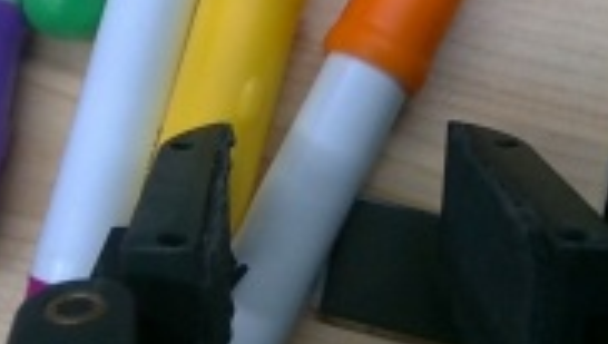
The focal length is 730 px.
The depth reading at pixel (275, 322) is 12 cm.
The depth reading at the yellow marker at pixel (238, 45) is 12 cm.
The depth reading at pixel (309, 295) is 12 cm.
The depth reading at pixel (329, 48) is 12 cm.
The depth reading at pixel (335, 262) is 12 cm.
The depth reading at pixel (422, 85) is 13 cm.
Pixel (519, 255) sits 7 cm from the camera.
